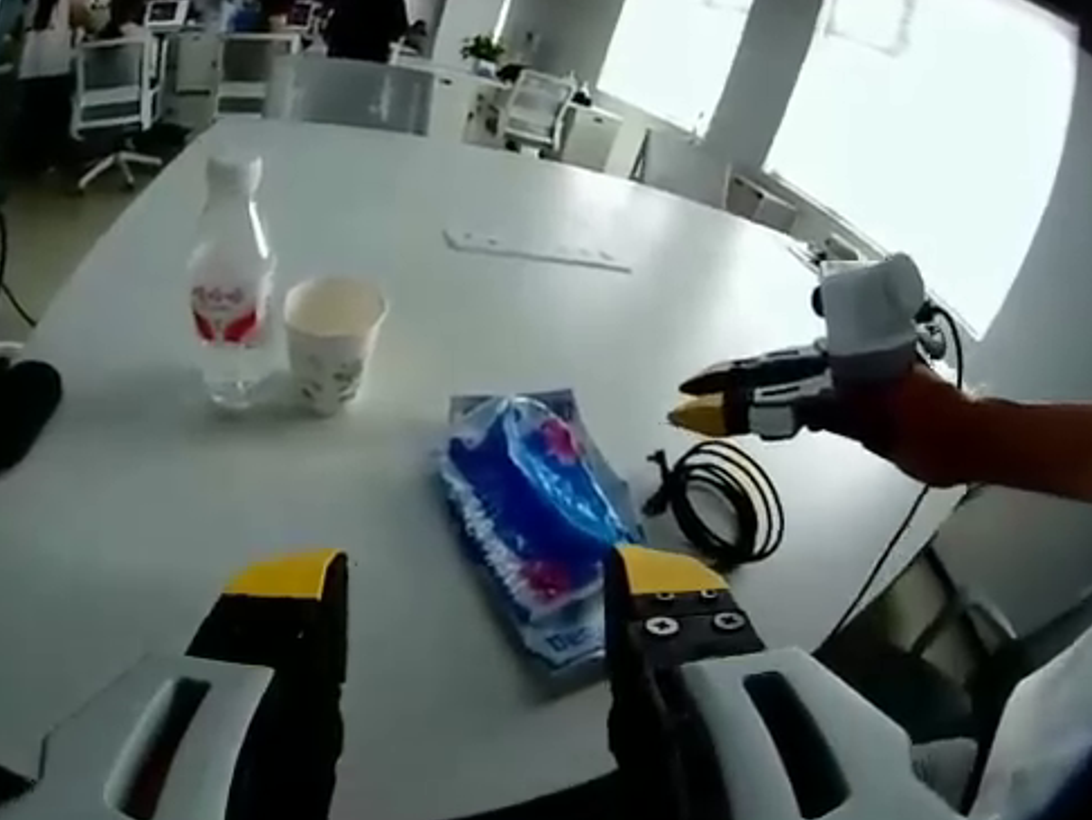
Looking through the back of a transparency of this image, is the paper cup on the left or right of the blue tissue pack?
Right.
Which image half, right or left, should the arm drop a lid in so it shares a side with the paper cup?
Left.
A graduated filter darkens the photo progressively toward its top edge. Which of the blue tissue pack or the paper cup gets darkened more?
The paper cup.
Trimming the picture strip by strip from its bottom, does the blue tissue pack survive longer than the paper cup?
No.
